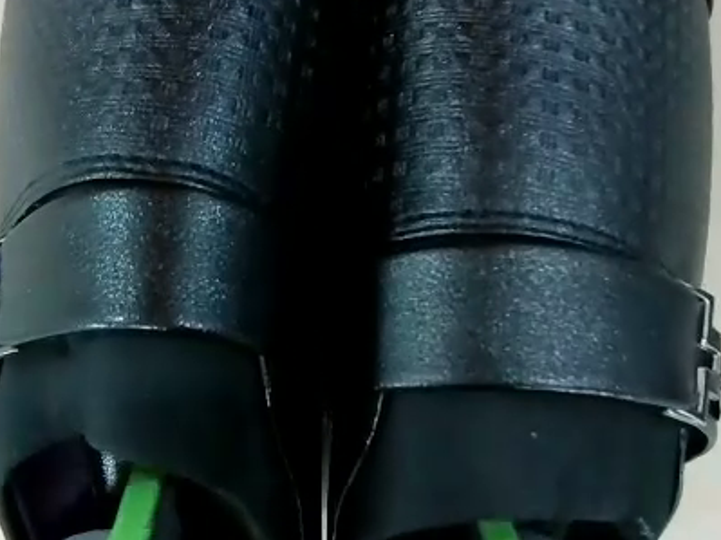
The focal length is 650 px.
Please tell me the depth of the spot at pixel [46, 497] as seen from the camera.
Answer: 0.102 metres
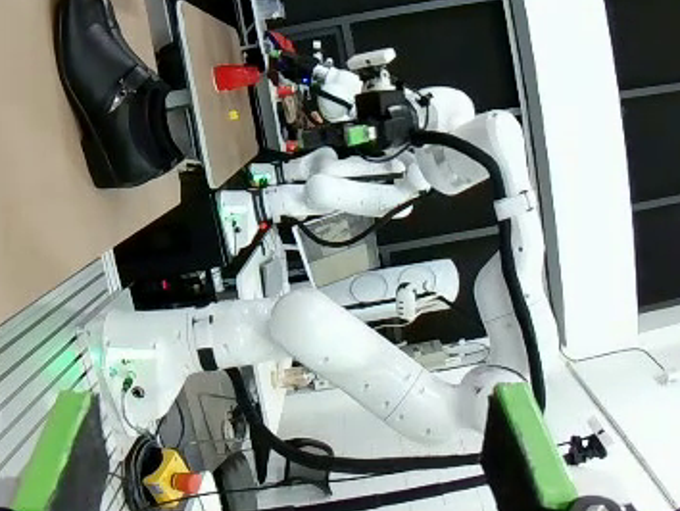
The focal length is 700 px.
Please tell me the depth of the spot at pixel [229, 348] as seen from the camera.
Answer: 1.080 metres
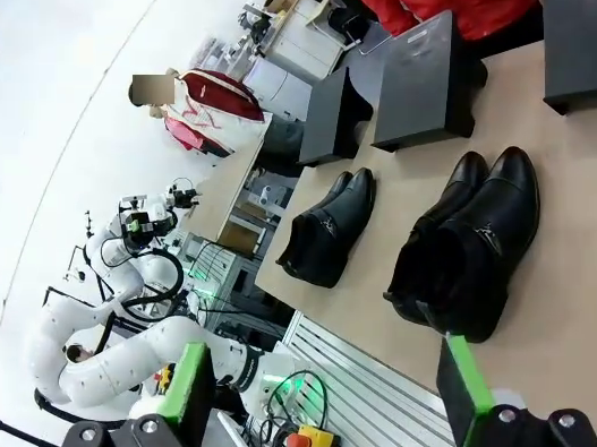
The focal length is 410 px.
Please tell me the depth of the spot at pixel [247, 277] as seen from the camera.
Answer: 2.192 metres
